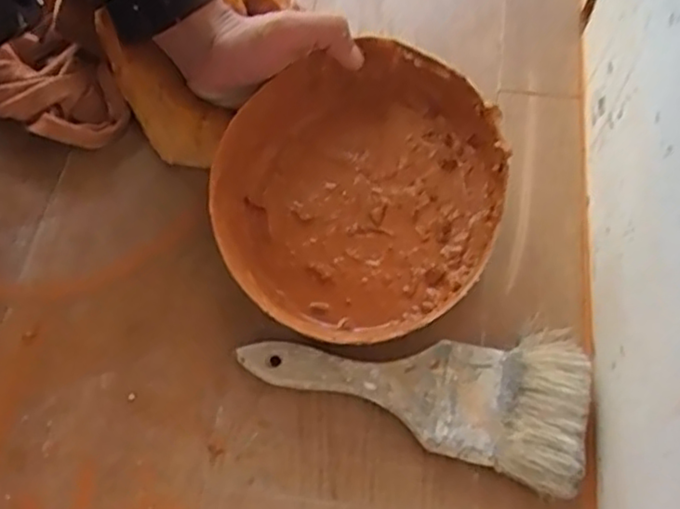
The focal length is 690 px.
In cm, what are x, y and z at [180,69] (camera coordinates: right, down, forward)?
(-10.8, -12.5, 46.2)

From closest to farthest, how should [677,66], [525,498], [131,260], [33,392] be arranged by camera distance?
1. [677,66]
2. [525,498]
3. [33,392]
4. [131,260]

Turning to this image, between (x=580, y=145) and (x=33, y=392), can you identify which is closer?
(x=33, y=392)

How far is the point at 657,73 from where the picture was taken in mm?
351

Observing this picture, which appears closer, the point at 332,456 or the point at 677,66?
the point at 677,66

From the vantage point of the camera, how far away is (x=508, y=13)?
550 millimetres

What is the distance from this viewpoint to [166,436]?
1.306 feet

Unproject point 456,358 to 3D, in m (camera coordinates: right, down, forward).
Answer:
(0.067, 0.060, 0.394)

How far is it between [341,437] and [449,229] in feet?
0.464

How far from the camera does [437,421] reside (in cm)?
37.8

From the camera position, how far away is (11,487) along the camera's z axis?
38.8 cm

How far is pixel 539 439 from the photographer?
0.365m

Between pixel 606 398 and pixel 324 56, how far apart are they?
26.5 centimetres

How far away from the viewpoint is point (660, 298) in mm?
312

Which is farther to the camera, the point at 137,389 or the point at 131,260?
the point at 131,260

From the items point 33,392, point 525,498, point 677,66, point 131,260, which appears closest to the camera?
point 677,66

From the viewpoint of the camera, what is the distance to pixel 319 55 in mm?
436

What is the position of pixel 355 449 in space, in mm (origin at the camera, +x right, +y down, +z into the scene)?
(9, 111, 392)

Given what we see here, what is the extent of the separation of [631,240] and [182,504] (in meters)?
0.283

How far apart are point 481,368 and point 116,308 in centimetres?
23.1

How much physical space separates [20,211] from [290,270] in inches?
7.74

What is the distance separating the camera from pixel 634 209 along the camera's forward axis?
1.199 feet

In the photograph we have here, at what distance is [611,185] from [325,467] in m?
0.240
